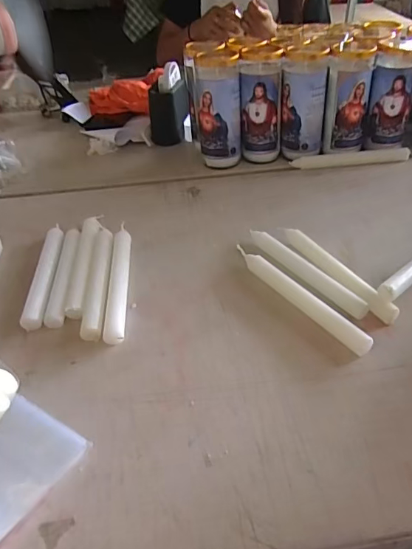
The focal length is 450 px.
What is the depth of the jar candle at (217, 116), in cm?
76.8
